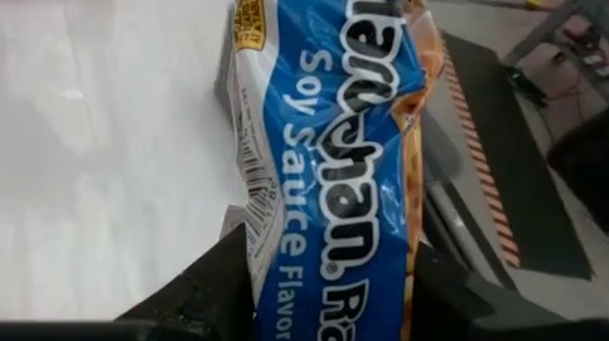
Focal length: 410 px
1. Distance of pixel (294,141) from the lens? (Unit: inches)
2.7
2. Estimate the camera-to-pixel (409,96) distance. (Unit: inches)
2.9
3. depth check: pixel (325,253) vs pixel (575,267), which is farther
pixel (575,267)
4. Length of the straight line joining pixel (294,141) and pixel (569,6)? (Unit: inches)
105.9
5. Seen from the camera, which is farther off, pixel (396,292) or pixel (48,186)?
pixel (48,186)
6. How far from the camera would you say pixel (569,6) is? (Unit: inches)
87.7
